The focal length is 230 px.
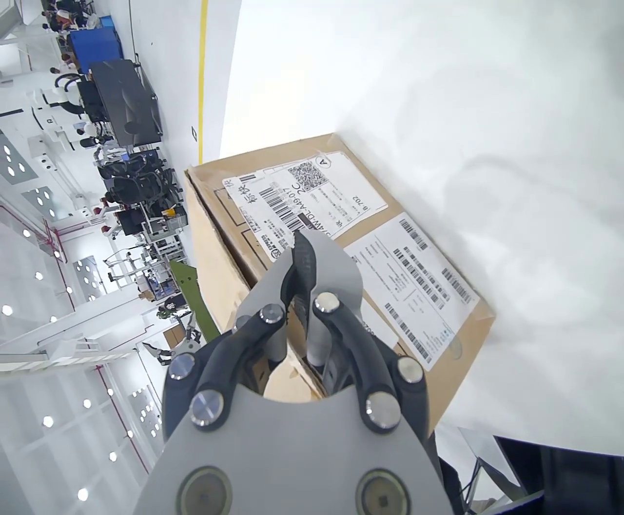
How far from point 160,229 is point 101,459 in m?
5.108

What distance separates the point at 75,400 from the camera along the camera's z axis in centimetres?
473.9

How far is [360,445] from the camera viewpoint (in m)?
0.050

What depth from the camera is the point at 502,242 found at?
16.7cm

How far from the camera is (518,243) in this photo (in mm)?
159

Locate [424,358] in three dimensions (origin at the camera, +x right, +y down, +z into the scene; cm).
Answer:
(8.2, 7.3, 15.0)

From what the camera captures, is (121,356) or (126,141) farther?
(121,356)

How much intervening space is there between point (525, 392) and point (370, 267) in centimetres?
20.3

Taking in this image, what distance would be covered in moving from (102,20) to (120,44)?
48.2 cm

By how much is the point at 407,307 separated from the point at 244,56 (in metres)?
0.376

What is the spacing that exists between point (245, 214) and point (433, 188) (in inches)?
6.23

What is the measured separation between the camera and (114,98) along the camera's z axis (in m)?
2.669

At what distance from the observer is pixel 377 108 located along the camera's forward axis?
20.1cm

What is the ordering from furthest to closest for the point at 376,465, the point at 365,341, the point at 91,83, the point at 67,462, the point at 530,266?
1. the point at 67,462
2. the point at 91,83
3. the point at 530,266
4. the point at 365,341
5. the point at 376,465

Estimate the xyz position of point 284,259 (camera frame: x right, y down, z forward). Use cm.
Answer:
(-0.9, 0.5, 11.7)

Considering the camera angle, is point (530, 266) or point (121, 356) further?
point (121, 356)

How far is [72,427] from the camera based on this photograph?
425.0cm

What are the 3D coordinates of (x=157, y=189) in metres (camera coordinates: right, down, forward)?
(-2.246, -0.941, 3.534)

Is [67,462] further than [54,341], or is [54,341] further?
[54,341]

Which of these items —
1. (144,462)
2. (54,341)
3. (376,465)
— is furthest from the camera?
(144,462)

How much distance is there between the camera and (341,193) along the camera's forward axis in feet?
0.646

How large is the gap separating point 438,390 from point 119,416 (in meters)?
8.169

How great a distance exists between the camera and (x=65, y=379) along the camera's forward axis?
4.801 meters
